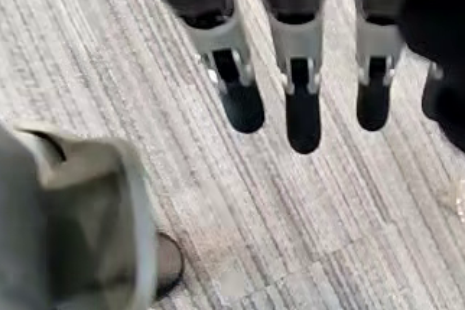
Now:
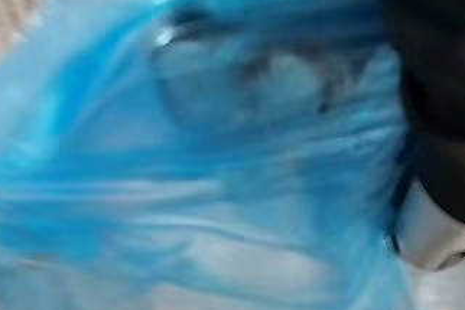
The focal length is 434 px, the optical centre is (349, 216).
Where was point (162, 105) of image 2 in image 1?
out of view
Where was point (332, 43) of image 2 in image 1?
out of view
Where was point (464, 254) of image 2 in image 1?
on the gripper
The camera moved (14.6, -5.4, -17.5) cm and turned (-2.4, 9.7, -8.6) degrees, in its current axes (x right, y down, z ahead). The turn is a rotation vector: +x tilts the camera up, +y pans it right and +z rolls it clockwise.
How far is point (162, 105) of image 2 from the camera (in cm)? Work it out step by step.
Match in image 1: out of view, so can't triangulate
Estimated depth: about 9.7 cm
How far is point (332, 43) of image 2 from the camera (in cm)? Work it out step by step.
Match in image 1: out of view, so can't triangulate
Estimated depth: about 8.5 cm
